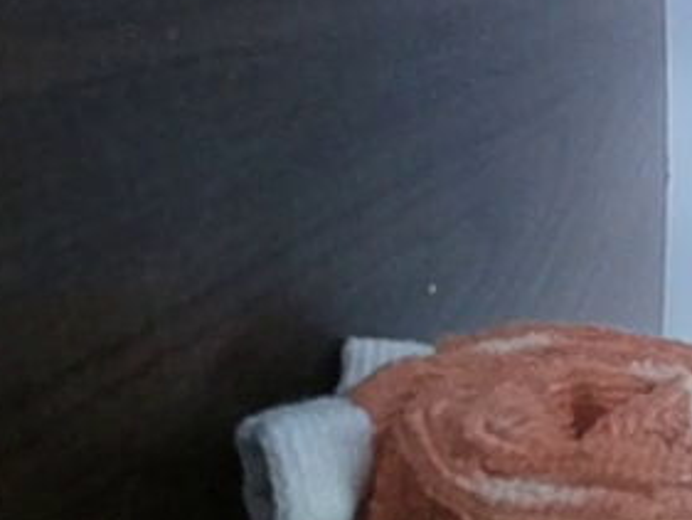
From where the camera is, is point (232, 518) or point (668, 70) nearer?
point (232, 518)

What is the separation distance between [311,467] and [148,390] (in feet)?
0.061

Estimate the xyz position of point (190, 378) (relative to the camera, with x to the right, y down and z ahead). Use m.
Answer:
(-0.016, 0.012, 0.084)

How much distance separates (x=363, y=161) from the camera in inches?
4.59

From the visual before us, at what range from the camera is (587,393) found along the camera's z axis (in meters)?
0.089

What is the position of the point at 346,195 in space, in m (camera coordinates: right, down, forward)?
(0.000, -0.009, 0.113)

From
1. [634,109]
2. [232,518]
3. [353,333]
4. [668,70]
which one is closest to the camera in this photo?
[232,518]

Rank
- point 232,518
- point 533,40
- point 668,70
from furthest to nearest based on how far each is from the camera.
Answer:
point 668,70 > point 533,40 > point 232,518

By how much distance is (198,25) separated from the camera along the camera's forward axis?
81mm

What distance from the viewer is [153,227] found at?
77 millimetres

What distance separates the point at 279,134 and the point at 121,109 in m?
0.027

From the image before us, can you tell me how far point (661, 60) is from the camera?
472mm

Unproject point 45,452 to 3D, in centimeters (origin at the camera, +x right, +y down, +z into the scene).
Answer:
(-2.5, 1.6, 6.6)

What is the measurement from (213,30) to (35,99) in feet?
0.083

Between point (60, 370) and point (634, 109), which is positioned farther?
point (634, 109)

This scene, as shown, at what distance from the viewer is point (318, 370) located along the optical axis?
10.9 centimetres

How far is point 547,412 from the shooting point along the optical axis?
0.282ft

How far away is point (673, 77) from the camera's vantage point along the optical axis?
0.560 m

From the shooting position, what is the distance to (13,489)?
63 mm

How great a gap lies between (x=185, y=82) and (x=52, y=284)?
0.025 metres

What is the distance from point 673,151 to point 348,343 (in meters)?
0.531

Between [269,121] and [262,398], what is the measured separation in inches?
1.26
